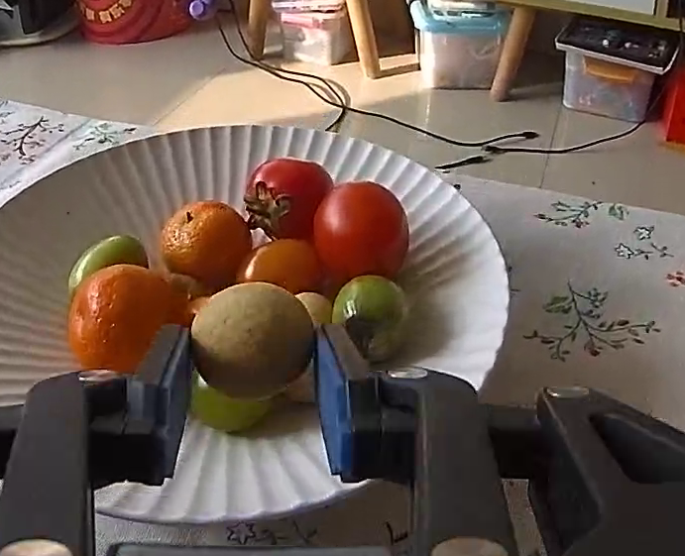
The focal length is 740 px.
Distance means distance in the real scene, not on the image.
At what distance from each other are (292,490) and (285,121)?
0.953 m

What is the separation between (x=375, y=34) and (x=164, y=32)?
0.438 m

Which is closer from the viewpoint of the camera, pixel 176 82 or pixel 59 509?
pixel 59 509

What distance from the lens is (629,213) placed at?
34.2 centimetres

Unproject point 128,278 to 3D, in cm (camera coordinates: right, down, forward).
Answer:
(-7.0, 0.1, 23.7)

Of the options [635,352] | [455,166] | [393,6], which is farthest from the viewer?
[393,6]

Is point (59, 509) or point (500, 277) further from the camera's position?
point (500, 277)

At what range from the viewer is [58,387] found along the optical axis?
0.314 feet

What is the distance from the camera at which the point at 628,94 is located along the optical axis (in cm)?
105.7

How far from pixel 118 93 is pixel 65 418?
1.189 metres

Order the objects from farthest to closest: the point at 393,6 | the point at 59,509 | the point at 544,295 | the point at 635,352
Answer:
the point at 393,6 → the point at 544,295 → the point at 635,352 → the point at 59,509

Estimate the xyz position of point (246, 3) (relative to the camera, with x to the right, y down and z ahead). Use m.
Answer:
(-0.166, -0.486, 1.240)

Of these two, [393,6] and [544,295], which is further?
[393,6]

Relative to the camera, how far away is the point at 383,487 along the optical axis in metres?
0.234

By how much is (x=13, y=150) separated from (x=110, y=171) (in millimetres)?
126

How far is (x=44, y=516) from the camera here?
0.062 m

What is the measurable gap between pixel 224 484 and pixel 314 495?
29mm

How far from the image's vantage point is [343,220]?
10.46 inches

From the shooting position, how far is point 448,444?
86 millimetres

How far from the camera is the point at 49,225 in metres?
0.292

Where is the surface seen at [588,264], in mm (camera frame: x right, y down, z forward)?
(110, -4, 318)

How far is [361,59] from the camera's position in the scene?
1.242m

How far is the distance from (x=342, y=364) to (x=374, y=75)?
44.65 inches
